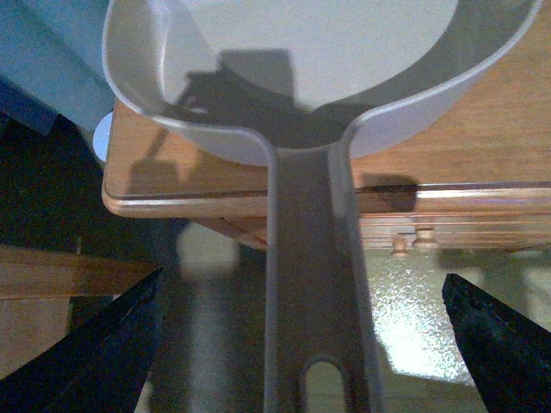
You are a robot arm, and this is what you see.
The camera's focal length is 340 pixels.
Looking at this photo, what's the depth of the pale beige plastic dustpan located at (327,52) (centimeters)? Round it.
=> The pale beige plastic dustpan located at (327,52) sits about 21 centimeters away.
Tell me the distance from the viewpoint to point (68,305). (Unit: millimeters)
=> 507 millimeters.
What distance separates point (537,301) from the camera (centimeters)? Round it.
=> Depth: 57 centimeters.
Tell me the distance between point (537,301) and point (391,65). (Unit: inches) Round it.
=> ~23 inches
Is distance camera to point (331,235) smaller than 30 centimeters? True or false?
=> true
